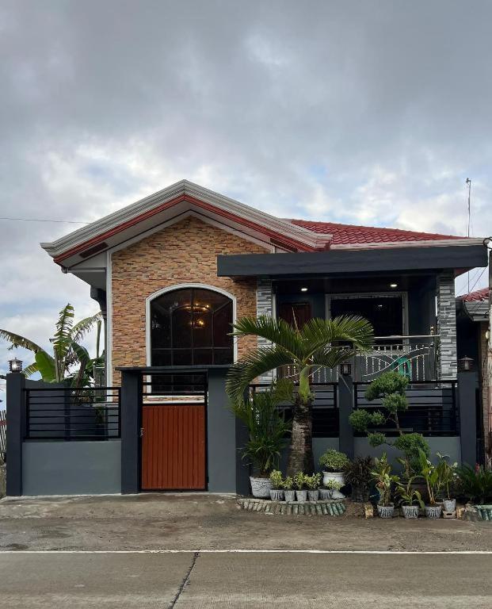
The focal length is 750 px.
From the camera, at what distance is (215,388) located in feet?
49.5

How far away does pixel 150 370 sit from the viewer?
1483cm

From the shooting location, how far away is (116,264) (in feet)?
58.8

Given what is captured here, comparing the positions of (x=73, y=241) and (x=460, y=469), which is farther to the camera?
(x=73, y=241)

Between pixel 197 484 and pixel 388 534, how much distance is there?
4767 millimetres

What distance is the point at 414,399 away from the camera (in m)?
15.7

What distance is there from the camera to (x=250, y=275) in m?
16.4

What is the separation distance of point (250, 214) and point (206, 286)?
2.03m

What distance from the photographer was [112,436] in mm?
15633

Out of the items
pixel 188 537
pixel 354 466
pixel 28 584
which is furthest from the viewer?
pixel 354 466

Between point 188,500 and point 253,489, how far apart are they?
49.0 inches

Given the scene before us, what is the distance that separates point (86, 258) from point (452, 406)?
9071 mm

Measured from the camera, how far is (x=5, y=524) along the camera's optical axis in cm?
1298

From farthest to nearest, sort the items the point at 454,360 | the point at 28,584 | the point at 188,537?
the point at 454,360 > the point at 188,537 > the point at 28,584

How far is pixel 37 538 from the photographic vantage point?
462 inches

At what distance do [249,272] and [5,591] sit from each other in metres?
9.39

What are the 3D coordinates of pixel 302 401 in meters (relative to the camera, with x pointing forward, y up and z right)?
(13.73, -1.77, 1.03)

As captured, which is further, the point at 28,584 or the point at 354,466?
the point at 354,466

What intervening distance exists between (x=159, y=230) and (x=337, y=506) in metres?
7.96

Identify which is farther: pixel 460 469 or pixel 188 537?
pixel 460 469

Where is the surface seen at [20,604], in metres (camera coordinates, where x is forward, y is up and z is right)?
(7.55, -3.01, -2.26)

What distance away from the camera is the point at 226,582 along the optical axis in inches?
331

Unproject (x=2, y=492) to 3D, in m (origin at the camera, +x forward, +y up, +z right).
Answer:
(16.64, -4.17, -5.38)
